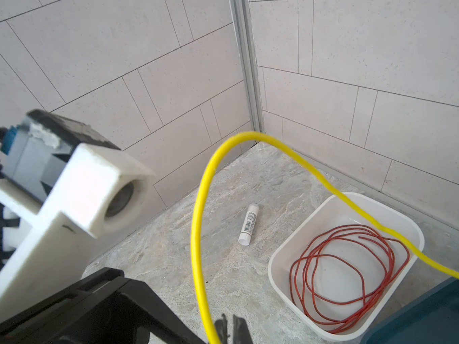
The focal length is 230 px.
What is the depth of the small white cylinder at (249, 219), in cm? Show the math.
Actual size ≈ 9.8 cm
Opposite edges: (243, 245), (254, 203)
Size in pixels = √((254 − 243)² + (245 − 203)²) = 43 px
Distance = focal length × actual size / size in pixels = 230 × 9.8 / 43 = 52.4 cm
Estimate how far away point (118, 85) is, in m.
0.50
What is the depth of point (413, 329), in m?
0.34
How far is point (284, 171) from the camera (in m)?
0.62
